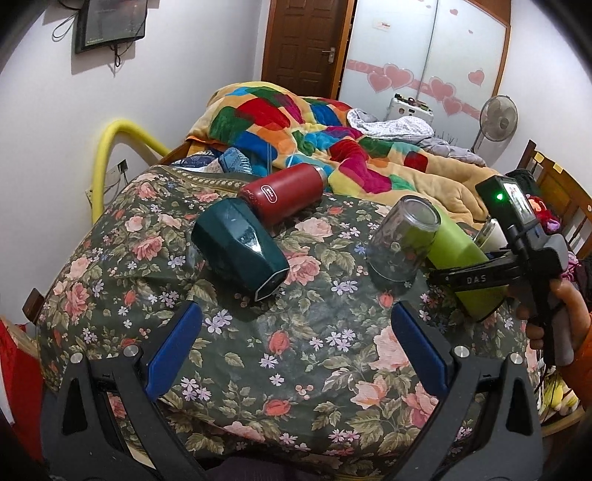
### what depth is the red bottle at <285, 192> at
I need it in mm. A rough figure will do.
The depth is 268 mm.

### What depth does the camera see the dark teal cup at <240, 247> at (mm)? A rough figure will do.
Somewhere near 191 mm.

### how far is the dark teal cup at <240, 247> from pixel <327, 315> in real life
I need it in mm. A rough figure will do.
Roughly 108 mm in a straight line.

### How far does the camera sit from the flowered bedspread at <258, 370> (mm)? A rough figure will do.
Approximately 173 mm.

